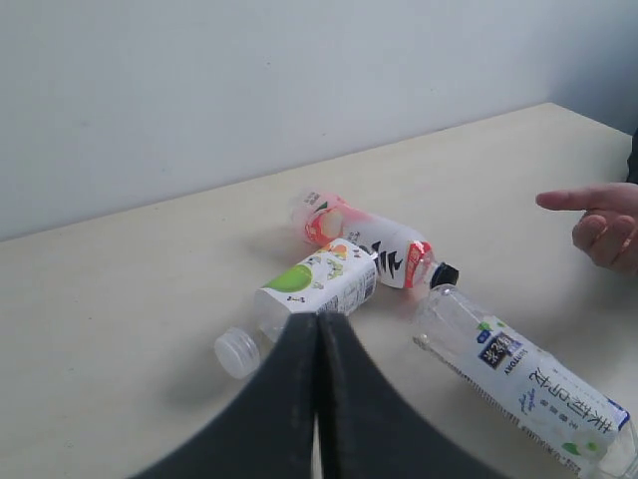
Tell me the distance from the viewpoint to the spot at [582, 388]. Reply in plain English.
Roughly 373 millimeters.
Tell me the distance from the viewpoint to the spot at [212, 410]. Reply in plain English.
Roughly 411 millimeters.
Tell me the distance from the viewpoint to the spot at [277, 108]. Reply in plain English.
Roughly 680 millimeters.
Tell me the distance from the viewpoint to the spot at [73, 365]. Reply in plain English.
Roughly 443 millimeters.
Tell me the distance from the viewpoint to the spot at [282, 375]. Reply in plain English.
Roughly 85 millimeters.
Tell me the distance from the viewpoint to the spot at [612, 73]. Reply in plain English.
Roughly 1050 millimeters.
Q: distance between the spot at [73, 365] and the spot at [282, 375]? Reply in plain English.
My estimate is 429 millimeters.
